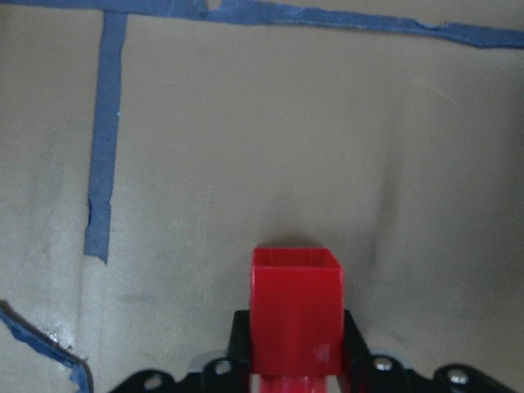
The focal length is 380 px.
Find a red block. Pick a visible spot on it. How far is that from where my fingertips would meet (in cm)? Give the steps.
Where the fingertips would meet: pixel (291, 333), depth ~ 16.0 cm
Red block: pixel (297, 290), depth ~ 12.6 cm
Forward = object depth - fingertip depth = 12.6 - 16.0 = -3.4 cm
Right of the fingertips ~ -0.1 cm
Down from the fingertips ~ -2.7 cm
Distance = sqrt(forward**2 + right**2 + down**2) = sqrt((-3.4)**2 + (-0.1)**2 + (-2.7)**2) = 4.3 cm
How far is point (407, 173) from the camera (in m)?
0.156
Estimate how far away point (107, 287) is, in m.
0.161
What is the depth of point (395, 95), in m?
0.154
